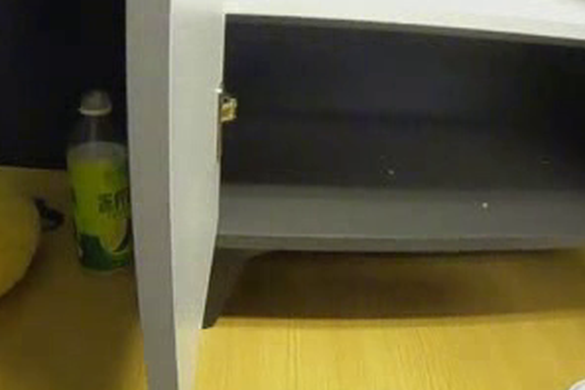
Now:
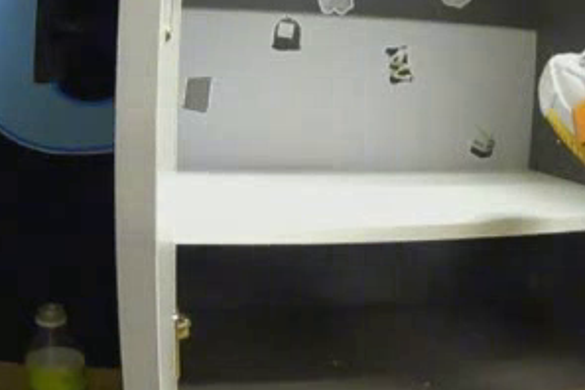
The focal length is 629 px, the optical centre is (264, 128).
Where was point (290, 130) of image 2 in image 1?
out of view
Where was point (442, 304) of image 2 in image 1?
[506, 130]
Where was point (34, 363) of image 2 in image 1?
[75, 159]
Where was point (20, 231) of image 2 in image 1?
[78, 38]
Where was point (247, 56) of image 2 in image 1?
out of view
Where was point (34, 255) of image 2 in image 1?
[92, 62]
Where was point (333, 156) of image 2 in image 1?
out of view
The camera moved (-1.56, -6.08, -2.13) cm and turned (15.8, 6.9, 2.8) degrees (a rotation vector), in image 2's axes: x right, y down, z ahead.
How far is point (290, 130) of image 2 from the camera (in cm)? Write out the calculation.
Match in image 1: out of view, so can't triangulate
Depth by eye ≈ 74.3 cm
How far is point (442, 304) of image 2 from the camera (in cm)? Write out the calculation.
Match in image 1: (506, 130)
Lens distortion: too large to triangulate
Depth by eye ≈ 74.2 cm
